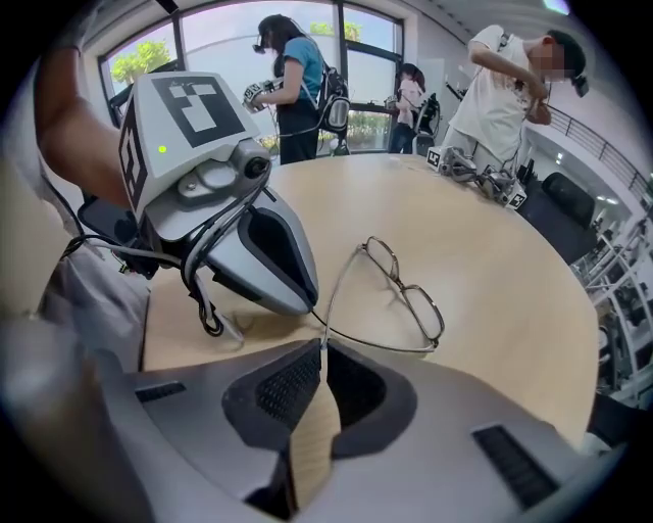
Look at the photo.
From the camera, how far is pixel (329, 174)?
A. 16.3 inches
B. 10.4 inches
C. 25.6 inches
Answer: A
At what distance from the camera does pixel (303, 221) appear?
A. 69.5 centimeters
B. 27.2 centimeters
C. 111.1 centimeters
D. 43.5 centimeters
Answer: B
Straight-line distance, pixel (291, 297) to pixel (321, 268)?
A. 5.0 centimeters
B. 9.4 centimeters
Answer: B
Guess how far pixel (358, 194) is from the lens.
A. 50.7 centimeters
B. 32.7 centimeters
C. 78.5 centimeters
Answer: B
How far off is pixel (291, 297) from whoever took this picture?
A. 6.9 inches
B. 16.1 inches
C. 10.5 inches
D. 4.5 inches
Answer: D
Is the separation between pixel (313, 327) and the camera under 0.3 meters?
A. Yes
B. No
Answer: A
